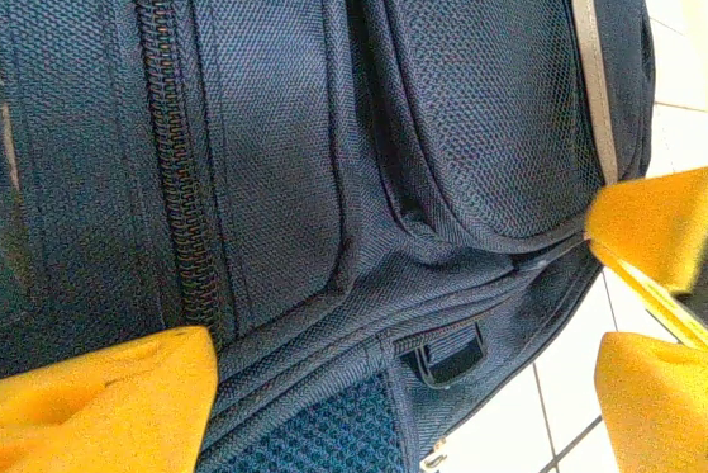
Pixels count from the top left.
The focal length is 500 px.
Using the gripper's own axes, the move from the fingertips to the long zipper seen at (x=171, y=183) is 4 cm left, 3 cm up and 1 cm forward.
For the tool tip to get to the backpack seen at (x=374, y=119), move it 1 cm left, 2 cm up and 6 cm forward.
